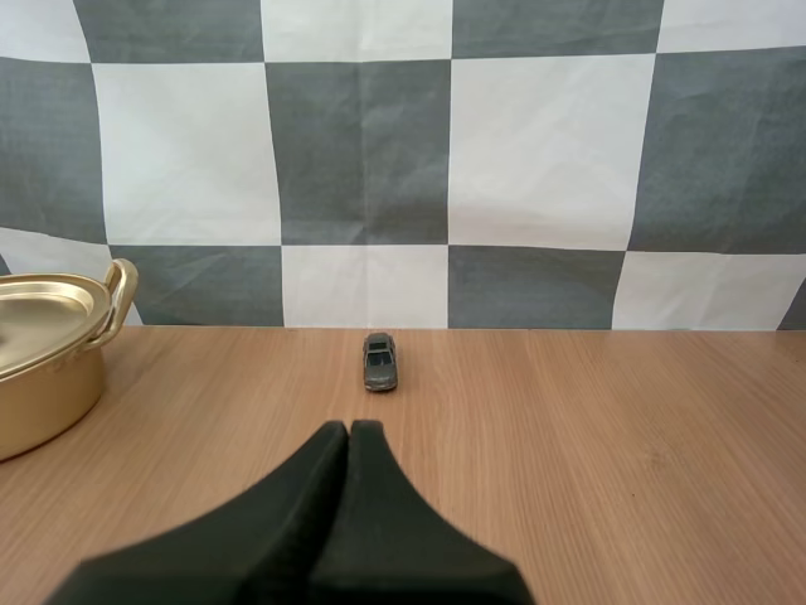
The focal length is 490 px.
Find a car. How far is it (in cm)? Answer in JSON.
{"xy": [379, 345], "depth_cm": 39.4}
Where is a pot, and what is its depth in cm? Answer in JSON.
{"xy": [59, 318], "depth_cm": 35.8}
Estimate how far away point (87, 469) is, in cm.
30.5
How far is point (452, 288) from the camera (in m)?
0.461
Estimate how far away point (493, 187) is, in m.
0.423
